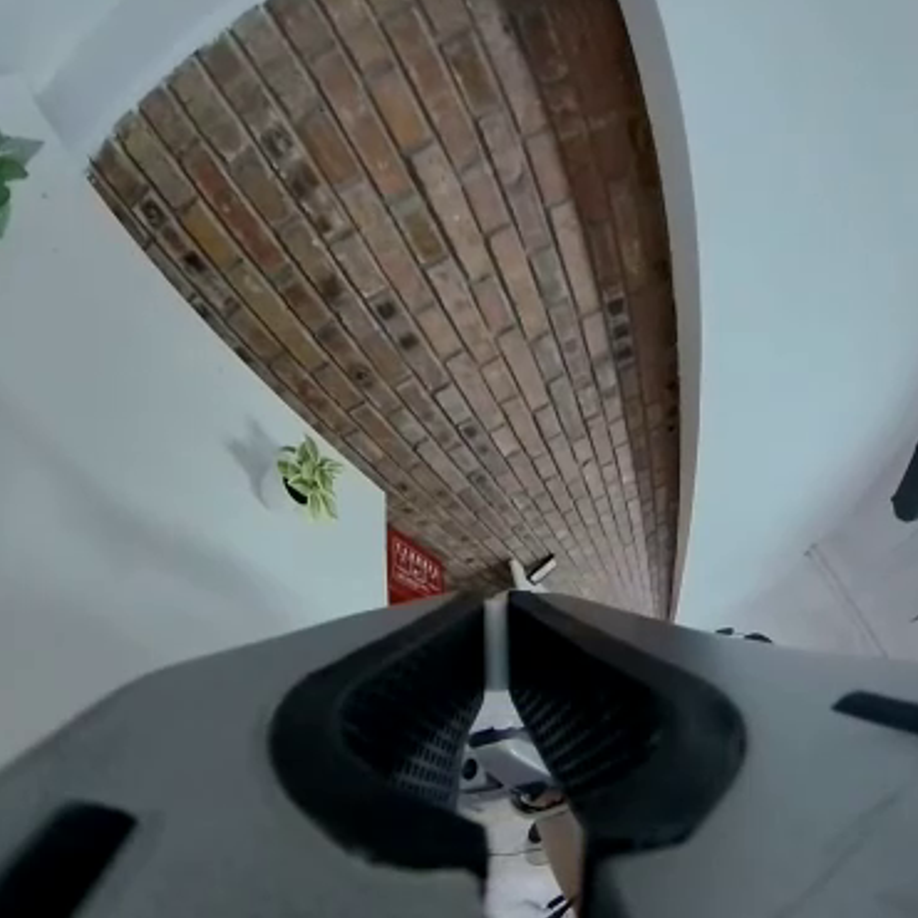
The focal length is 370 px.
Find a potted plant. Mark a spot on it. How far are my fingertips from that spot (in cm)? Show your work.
Where the fingertips would meet: pixel (518, 582), depth ≈ 11.0 cm
Potted plant: pixel (301, 480), depth ≈ 36.2 cm
Ahead = object depth - fingertip depth = 36.2 - 11.0 = 25.2 cm
Right of the fingertips ≈ -20.7 cm
Down from the fingertips ≈ 1.9 cm
Straight-line distance = sqrt(ahead^2 + right^2 + down^2) = sqrt(25.2^2 + (-20.7)^2 + 1.9^2) = 32.7 cm
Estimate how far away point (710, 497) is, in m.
1.173
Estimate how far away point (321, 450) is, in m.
0.527
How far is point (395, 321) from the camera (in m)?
0.664
